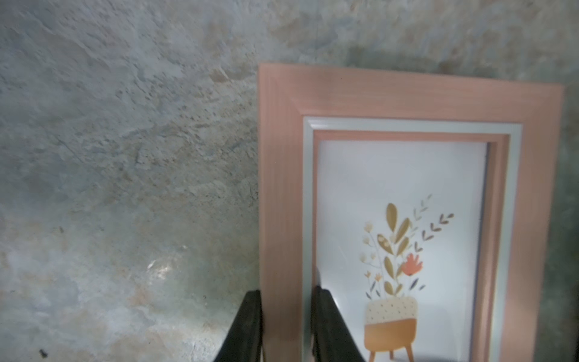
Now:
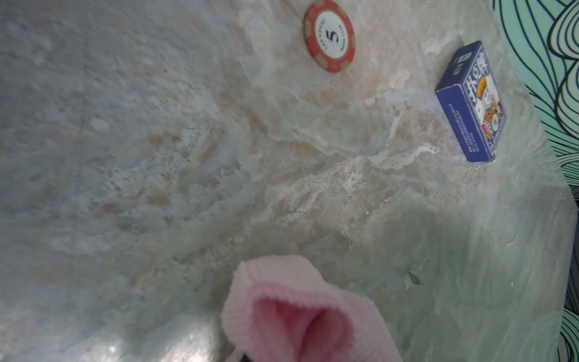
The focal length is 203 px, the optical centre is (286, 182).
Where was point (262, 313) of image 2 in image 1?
moved
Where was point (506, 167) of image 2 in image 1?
out of view
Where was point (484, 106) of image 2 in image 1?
out of view
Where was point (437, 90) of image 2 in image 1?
out of view
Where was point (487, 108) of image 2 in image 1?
out of view
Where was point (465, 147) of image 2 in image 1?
out of view
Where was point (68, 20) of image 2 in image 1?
out of view
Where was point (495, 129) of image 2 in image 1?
out of view
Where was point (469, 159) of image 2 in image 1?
out of view
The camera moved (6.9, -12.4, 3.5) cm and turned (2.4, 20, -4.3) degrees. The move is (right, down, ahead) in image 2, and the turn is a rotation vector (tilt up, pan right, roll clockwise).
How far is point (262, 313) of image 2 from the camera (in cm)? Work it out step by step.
Same point in image 1: it moved, so can't triangulate
Depth ≈ 7.1 cm
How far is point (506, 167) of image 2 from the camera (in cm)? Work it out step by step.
Same point in image 1: out of view, so can't triangulate
Depth ≈ 26.3 cm
